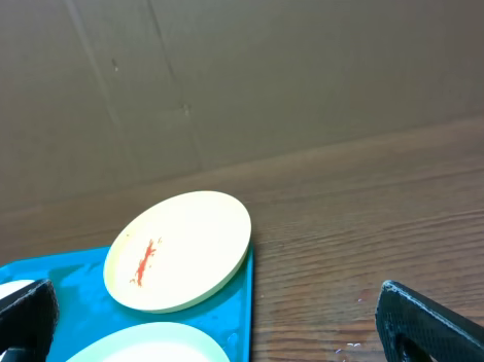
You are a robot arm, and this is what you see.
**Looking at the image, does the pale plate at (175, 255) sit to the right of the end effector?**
No.

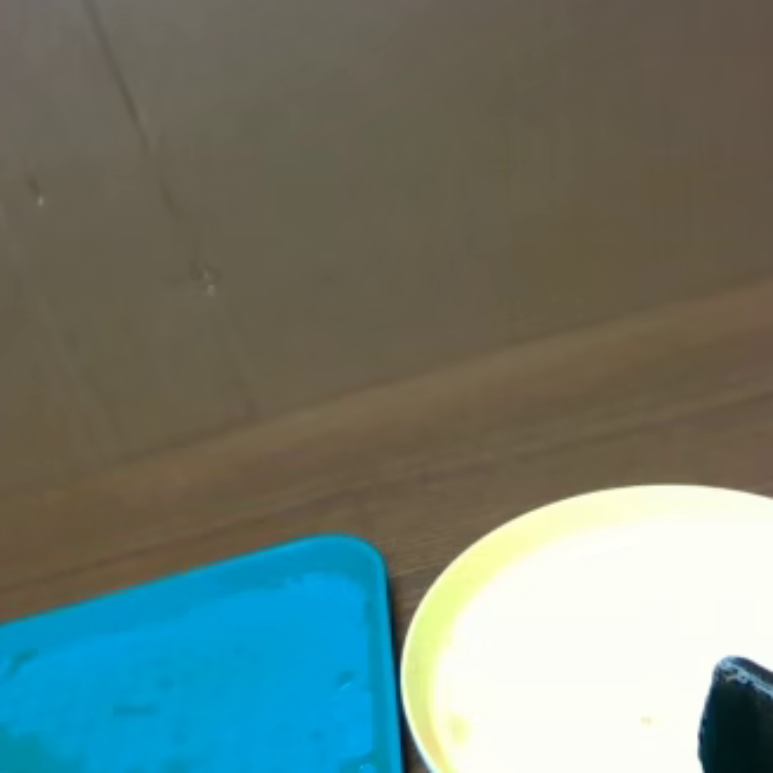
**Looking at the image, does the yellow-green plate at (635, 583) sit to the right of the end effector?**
Yes.

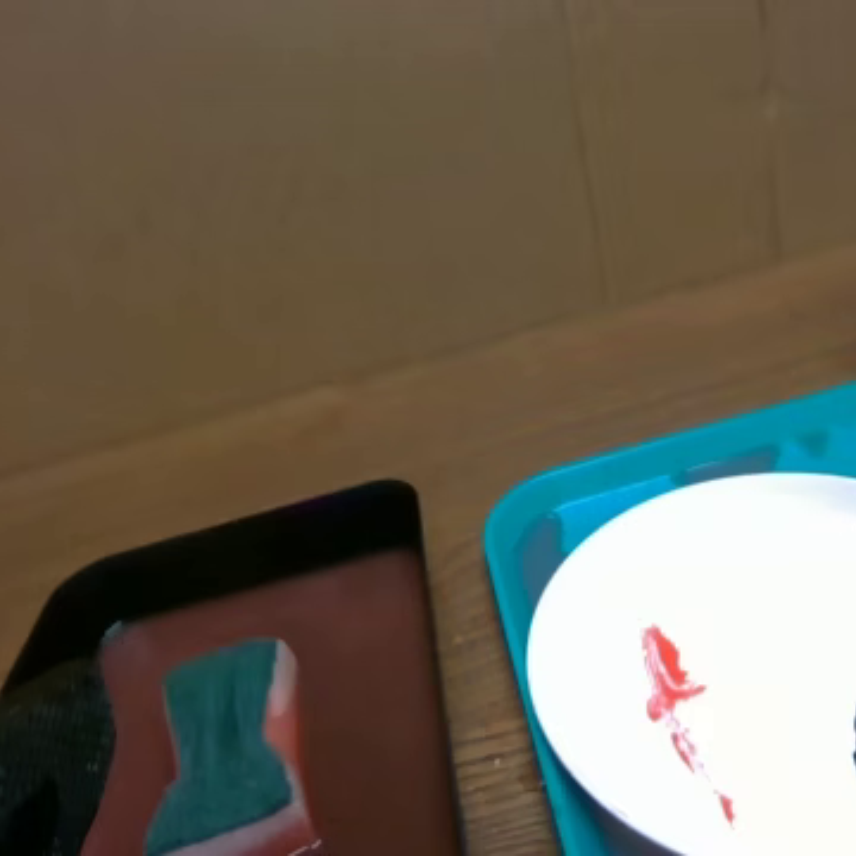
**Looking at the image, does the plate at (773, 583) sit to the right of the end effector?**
Yes.

